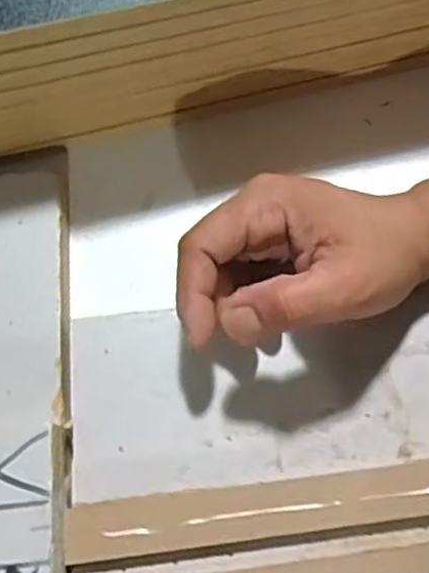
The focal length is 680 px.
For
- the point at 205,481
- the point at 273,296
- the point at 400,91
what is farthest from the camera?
the point at 400,91

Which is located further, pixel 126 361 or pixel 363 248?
pixel 126 361

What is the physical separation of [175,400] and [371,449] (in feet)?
0.288

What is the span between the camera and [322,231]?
280 mm

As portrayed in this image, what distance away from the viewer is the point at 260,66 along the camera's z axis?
13.54 inches

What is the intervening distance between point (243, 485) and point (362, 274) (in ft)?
0.343

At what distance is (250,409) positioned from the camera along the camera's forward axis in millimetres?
312

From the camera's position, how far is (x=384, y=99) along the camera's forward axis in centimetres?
37.5

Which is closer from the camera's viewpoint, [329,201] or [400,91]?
[329,201]

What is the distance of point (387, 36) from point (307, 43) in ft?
0.149

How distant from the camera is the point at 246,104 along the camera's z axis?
36.9 cm

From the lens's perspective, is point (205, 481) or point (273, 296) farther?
point (205, 481)

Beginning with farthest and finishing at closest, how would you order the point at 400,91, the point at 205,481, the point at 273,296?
the point at 400,91
the point at 205,481
the point at 273,296

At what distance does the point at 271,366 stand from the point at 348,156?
0.129 m

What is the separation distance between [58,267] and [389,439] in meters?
0.172

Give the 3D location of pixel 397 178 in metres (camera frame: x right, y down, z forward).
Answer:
(0.100, -0.059, 0.363)

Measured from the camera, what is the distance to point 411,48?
1.176ft

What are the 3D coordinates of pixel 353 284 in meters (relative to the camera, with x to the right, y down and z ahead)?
(0.055, -0.001, 0.269)

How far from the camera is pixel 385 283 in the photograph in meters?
0.275

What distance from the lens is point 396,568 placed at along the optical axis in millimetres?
286

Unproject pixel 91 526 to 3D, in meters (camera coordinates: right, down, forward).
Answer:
(-0.049, 0.095, 0.297)

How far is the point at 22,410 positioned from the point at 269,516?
0.116 m

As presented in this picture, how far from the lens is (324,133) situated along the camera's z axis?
37.1cm
